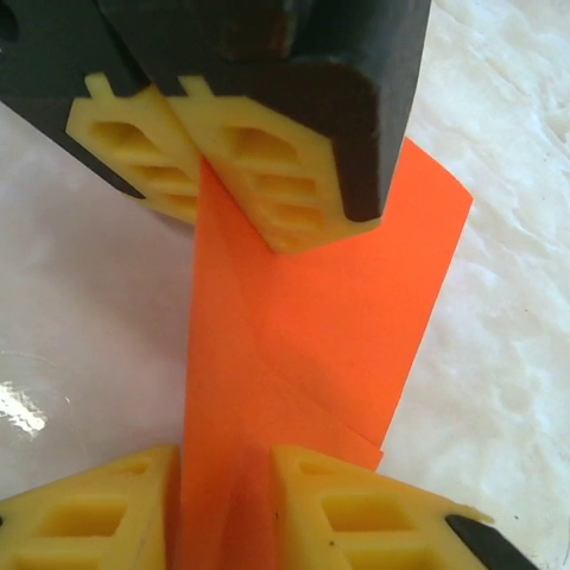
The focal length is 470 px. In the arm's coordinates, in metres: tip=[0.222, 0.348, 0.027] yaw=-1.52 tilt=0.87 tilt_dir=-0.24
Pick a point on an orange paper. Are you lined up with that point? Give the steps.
Orange paper: pixel (303, 343)
Spot straight below the gripper: (213, 467)
Gap right in the image ≈ 0.029 m
Gap up in the image ≈ 0.032 m
Image right, in the arm's axes = (cos(yaw), sin(yaw)) = (cos(-1.52), sin(-1.52)) = (0.051, -0.999)
Image up, in the arm's axes = (-sin(yaw), cos(yaw)) = (0.999, 0.051)
Move = gap right × image right + gap up × image up = 0.029 × (0.051, -0.999) + 0.032 × (0.999, 0.051) = (0.033, -0.027) m
Target = tip + move = (0.222, 0.348) + (0.033, -0.027) = (0.255, 0.321) m
Length of the move = √(0.033² + (-0.027)²) = 0.043 m
Lined up (within 0.02 m)? 0.043 ≥ 0.02, so no
